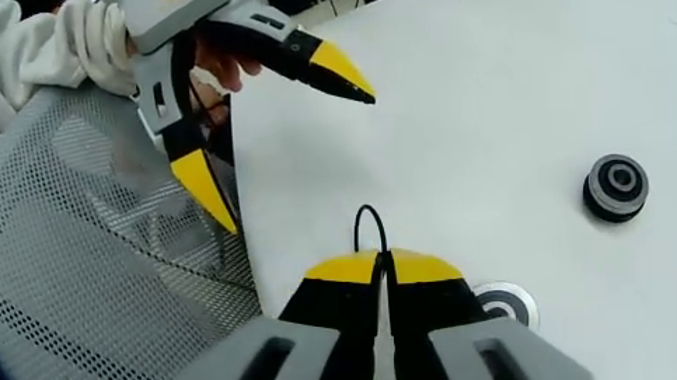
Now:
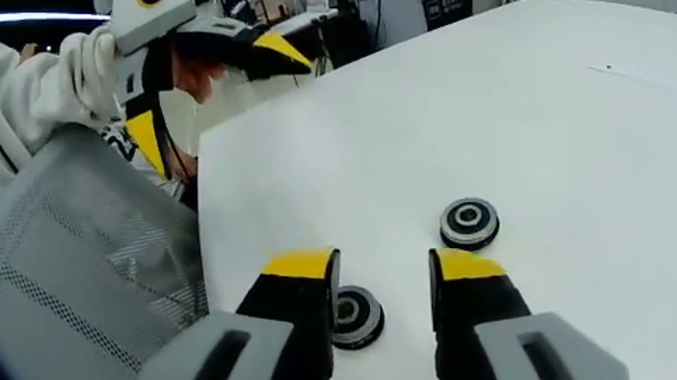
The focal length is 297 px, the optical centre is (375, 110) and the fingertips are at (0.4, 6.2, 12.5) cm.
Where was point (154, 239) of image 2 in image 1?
[174, 190]
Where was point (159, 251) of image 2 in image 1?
[180, 201]
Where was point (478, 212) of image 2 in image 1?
[631, 175]
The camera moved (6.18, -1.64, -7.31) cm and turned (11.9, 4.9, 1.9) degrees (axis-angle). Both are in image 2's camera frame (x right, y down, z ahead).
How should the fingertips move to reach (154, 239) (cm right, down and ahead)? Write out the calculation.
In image 1: (174, 190)
Lens distortion: too large to triangulate
Estimated depth ≈ 21.6 cm
Right of the camera ≈ -22.2 cm
Down from the camera ≈ 13.0 cm
Offset = (right, down, depth) - fingertips = (-22.2, 13.0, 21.6) - (0.4, 6.2, 12.5) = (-22.6, 6.8, 9.1) cm
Would the fingertips close on that exact spot? no
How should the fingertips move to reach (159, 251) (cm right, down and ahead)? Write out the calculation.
In image 1: (180, 201)
Lens distortion: too large to triangulate
Estimated depth ≈ 20.8 cm
Right of the camera ≈ -21.2 cm
Down from the camera ≈ 13.8 cm
Offset = (right, down, depth) - fingertips = (-21.2, 13.8, 20.8) - (0.4, 6.2, 12.5) = (-21.6, 7.6, 8.3) cm
Would the fingertips close on that exact spot? no
